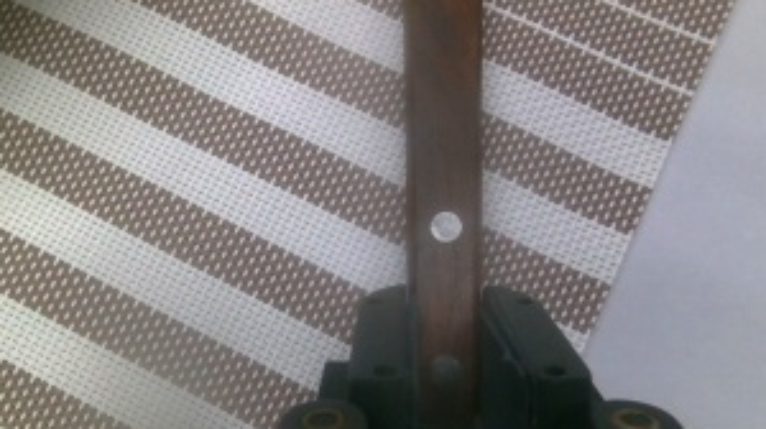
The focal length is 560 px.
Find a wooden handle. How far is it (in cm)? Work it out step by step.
Position in the image: (453, 208)
Endpoints: (409, 211), (481, 211)
Apparent size = 481 − 409 = 72 px
True size ≈ 1.1 cm
Distance = focal length × true size / apparent size = 560 × 1.1 / 72 = 8.6 cm
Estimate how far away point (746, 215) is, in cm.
11.4
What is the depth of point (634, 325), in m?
0.111
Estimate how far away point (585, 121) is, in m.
0.117
